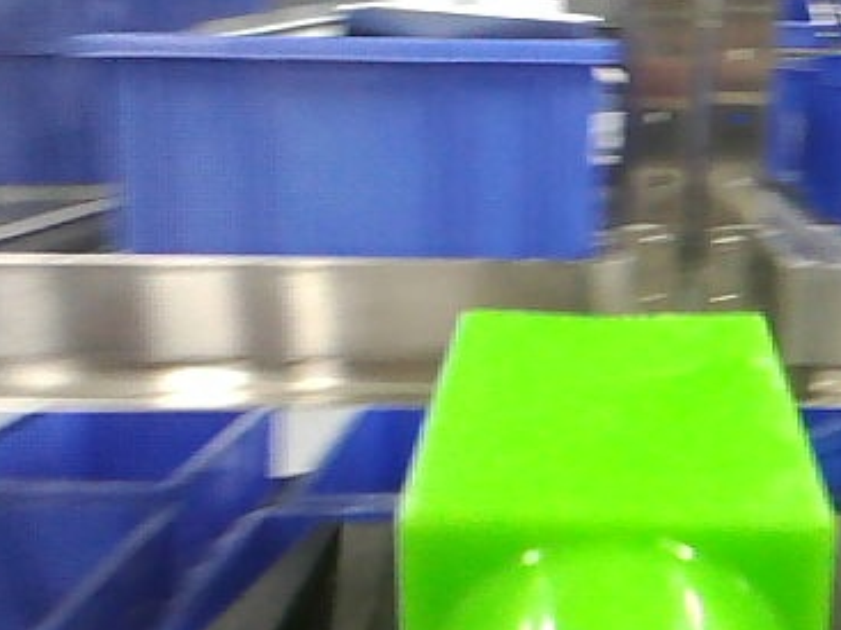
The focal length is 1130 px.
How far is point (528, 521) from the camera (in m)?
0.08
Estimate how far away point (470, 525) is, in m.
0.08
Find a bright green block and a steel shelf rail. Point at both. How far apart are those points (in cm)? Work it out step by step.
Bright green block: pixel (612, 573), depth ≈ 8.2 cm
Steel shelf rail: pixel (223, 324), depth ≈ 75.7 cm
Offset across the image ≈ 24.4 cm
Depth offset = 75.7 - 8.2 = 67.5 cm
Total distance = √(offset across the image² + depth offset²) = √(24.4² + 67.5²) = 71.8 cm
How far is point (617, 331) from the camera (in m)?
0.11
